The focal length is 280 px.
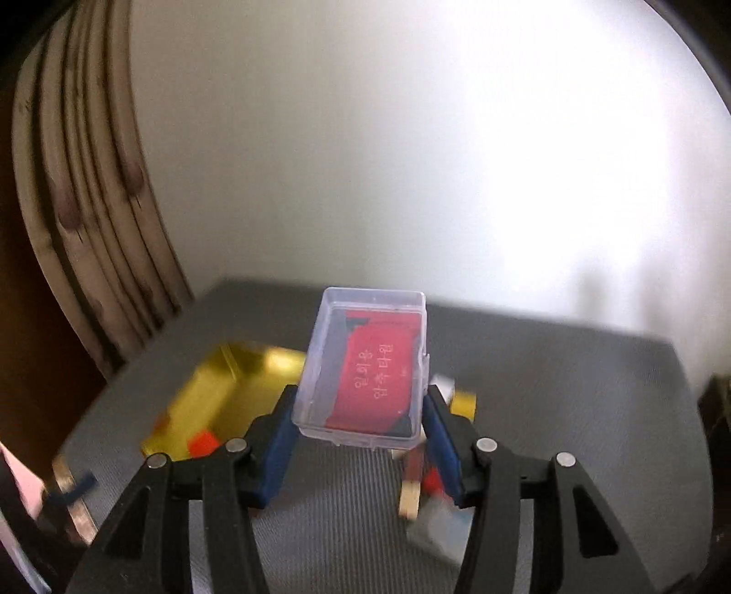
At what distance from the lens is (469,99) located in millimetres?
353

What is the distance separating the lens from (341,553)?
21.2cm

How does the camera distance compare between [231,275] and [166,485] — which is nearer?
[166,485]

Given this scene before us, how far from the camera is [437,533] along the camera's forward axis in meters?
0.219

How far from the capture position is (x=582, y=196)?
0.367m

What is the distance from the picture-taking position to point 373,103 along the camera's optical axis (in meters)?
0.409

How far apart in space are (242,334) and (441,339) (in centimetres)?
37.9

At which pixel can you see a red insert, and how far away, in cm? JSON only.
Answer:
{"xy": [370, 375], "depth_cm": 11.0}

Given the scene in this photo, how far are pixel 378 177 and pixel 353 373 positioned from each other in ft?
1.575

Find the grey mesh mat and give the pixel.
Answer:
[329,526]

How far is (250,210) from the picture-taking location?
2.067 ft

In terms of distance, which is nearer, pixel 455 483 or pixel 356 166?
pixel 455 483

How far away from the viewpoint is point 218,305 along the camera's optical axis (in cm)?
64.2

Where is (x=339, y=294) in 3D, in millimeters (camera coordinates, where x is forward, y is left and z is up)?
(136, 11, 10)

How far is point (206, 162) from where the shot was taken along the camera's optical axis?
578 millimetres

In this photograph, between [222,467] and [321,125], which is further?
[321,125]

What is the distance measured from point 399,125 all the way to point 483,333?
1.308 feet

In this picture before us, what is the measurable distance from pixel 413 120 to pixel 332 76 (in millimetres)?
182

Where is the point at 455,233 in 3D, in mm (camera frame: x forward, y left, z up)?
(511, -180, 157)
